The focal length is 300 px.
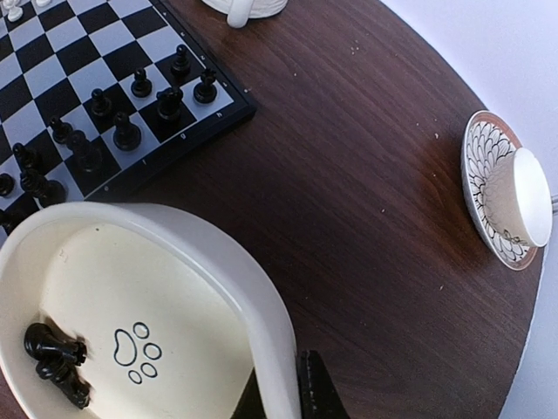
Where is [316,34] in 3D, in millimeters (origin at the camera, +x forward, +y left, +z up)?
(280, -35, 185)

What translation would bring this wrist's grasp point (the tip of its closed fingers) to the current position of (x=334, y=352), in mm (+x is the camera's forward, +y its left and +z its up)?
(122, -39, -61)

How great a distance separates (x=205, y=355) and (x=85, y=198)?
0.427 feet

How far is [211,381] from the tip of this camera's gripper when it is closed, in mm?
35

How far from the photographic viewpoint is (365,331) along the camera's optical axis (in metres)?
0.227

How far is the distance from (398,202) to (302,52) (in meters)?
0.174

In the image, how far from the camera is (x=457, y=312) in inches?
10.61

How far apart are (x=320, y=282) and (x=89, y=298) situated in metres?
0.166

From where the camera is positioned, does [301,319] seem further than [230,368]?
Yes

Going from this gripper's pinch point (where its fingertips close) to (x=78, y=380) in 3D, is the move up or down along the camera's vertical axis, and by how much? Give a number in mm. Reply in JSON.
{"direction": "down", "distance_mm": 25}

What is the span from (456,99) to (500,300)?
0.920 ft

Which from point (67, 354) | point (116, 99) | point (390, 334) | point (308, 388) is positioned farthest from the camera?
point (390, 334)

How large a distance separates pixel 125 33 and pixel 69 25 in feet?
0.188

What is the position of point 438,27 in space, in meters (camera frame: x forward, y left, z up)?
(0.355, -0.240, 0.277)

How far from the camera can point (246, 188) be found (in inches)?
8.59

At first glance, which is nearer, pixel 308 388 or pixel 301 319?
pixel 308 388

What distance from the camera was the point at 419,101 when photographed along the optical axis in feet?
1.033

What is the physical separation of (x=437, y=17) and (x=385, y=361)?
1.519 ft

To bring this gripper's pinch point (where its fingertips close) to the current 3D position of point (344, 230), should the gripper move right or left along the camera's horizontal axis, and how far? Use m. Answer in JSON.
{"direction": "right", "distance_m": 0.049}

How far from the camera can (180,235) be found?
7.3 centimetres

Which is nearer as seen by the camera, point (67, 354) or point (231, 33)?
point (67, 354)

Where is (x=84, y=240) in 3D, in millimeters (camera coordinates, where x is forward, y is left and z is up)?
(97, 77, -13)

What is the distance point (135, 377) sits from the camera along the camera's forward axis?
10.1 cm

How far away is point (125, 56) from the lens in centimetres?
18.8

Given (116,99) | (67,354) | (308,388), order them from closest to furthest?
1. (308,388)
2. (67,354)
3. (116,99)

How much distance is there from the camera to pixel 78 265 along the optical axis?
9.8 centimetres

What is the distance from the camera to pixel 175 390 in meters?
0.102
